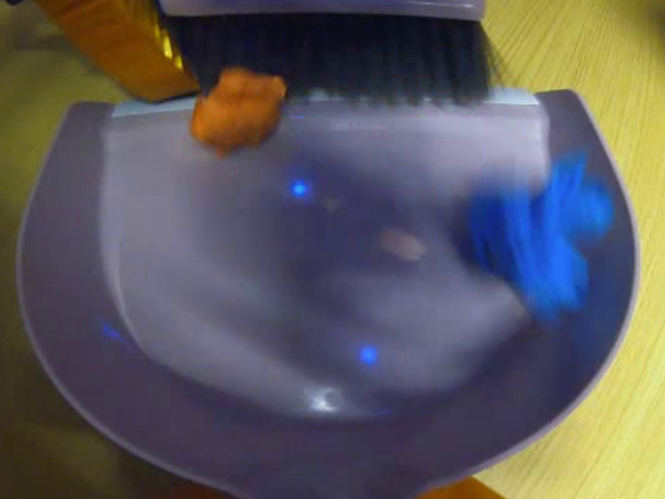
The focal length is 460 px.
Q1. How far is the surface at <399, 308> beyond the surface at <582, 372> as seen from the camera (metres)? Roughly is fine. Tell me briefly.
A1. About 0.05 m further away.

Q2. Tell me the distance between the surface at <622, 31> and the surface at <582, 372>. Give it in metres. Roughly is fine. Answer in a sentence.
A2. The distance is about 0.25 m.

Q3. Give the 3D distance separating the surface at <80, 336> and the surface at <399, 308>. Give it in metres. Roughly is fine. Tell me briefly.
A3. Somewhere around 0.11 m.

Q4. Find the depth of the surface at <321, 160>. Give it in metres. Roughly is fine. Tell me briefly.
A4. Somewhere near 0.16 m.

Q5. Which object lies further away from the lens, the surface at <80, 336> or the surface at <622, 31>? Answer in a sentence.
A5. The surface at <622, 31> is more distant.

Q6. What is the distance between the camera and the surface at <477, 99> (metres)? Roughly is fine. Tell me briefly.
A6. Close to 0.16 m.

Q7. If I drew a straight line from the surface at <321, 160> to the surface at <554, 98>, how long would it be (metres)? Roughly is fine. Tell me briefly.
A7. Around 0.10 m, point to point.

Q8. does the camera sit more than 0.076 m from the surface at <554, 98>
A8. Yes

